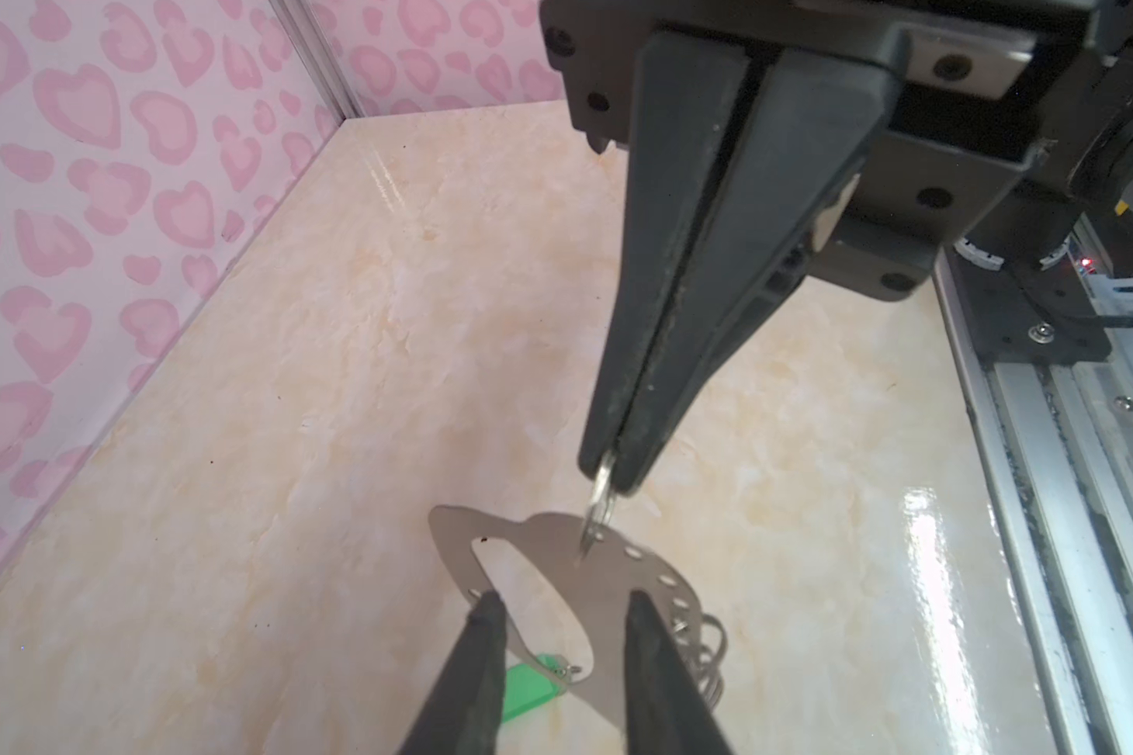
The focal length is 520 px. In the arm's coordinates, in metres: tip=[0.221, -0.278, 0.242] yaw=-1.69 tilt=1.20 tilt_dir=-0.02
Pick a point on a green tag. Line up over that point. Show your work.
Green tag: at (529, 690)
Going straight down, the gripper lands at: (656, 745)
Offset right in the picture ≈ -0.067 m
Offset up in the picture ≈ 0.024 m
Picture right, in the arm's axes = (cos(yaw), sin(yaw)) = (cos(-1.69), sin(-1.69)) = (-0.119, -0.993)
Picture up, in the arm's axes = (-sin(yaw), cos(yaw)) = (0.993, -0.119)
Move = offset right × picture right + offset up × picture up = -0.067 × (-0.119, -0.993) + 0.024 × (0.993, -0.119) = (0.032, 0.064) m
New position = tip + move = (0.221, -0.278) + (0.032, 0.064) = (0.253, -0.214) m
Length of the move = √(0.032² + 0.064²) = 0.072 m
Already lined up (within 0.02 m)? 0.072 ≥ 0.02, so no
